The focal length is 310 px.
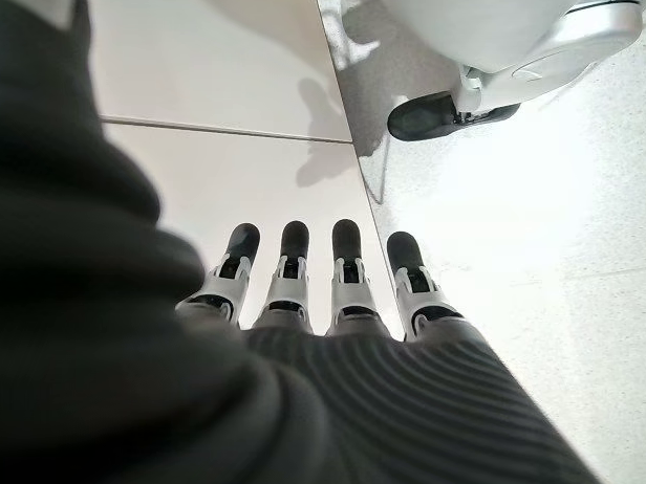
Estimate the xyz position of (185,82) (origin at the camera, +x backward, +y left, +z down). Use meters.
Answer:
(-0.174, 0.080, -0.093)

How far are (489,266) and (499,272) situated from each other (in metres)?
0.018

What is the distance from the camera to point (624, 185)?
43.5 cm

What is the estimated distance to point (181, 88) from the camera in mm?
170

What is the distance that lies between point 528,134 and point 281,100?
375 mm

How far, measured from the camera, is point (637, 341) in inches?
18.40

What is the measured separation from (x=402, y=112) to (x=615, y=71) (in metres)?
0.261

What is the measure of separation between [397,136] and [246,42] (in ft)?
1.044

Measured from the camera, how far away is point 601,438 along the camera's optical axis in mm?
504

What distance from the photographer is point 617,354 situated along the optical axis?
479 mm

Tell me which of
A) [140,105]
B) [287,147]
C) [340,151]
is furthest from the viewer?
[340,151]

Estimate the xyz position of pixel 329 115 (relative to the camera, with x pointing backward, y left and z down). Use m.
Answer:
(-0.388, -0.008, -0.158)

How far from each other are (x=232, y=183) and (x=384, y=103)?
40.2 centimetres

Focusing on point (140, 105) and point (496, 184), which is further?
point (496, 184)

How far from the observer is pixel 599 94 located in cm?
42.2

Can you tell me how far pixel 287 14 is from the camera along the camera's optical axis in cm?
32.1

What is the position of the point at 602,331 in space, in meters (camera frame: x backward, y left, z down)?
(-0.482, -0.408, 0.131)

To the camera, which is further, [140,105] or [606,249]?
[606,249]

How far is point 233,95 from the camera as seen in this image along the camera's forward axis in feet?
0.700

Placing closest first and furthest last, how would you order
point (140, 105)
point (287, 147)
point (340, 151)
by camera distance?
point (140, 105) < point (287, 147) < point (340, 151)

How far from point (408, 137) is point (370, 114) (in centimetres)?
7.5

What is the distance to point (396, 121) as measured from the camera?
49.2 cm
